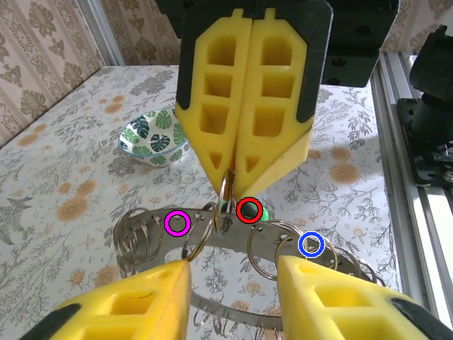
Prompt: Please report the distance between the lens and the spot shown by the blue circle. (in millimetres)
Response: 109 mm.

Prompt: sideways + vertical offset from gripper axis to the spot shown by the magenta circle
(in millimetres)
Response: 23 mm to the left, then 2 mm up.

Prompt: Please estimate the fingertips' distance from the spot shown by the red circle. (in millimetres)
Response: 30 mm.

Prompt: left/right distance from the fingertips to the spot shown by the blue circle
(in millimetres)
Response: 31 mm to the right.

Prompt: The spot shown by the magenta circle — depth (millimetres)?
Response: 114 mm.

